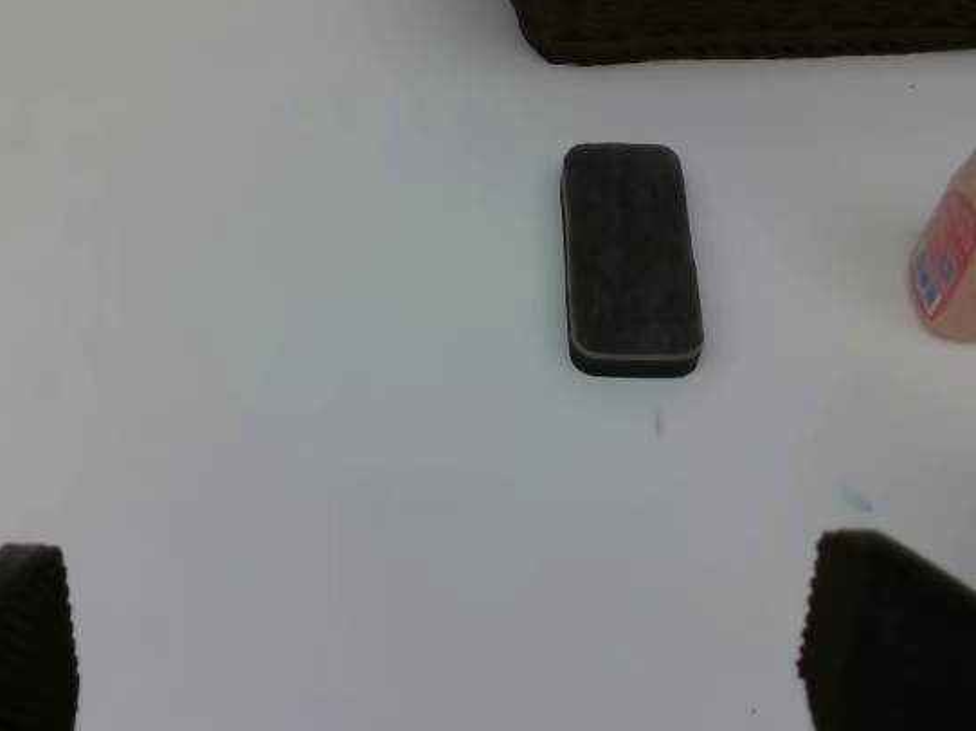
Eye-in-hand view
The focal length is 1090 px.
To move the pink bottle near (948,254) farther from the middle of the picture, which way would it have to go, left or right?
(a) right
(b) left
(a) right
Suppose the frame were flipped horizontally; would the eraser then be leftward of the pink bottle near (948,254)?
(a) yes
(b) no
(b) no
